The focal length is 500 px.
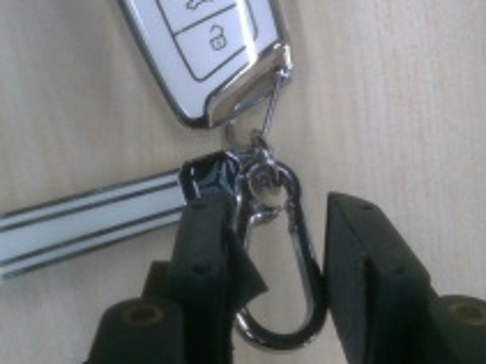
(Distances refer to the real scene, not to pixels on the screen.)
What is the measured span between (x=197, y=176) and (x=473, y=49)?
8.3 cm

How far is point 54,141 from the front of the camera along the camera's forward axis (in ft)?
0.47

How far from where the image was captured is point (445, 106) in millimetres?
140

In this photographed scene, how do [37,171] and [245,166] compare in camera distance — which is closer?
[245,166]

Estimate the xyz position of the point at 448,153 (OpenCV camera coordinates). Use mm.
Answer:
(57, -8, 141)

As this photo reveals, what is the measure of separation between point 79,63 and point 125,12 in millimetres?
25

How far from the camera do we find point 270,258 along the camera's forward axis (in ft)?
0.46

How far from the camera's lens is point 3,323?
14.9cm

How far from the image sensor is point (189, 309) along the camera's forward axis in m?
0.07

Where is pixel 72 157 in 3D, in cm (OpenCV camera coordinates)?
(-4.9, -0.7, 14.5)

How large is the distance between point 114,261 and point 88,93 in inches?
1.95

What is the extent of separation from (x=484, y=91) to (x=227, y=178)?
0.08 metres

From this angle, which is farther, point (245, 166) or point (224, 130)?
point (224, 130)

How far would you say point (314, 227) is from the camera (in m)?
0.14

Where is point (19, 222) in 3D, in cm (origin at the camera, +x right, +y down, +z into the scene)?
(-6.0, 1.1, 13.3)

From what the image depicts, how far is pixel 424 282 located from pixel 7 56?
0.13m

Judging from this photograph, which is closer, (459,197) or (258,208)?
(258,208)

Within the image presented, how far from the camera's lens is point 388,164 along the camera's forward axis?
142 millimetres

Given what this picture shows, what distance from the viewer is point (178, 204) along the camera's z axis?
0.14m

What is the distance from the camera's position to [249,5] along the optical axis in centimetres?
12.9

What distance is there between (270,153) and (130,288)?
6.0cm
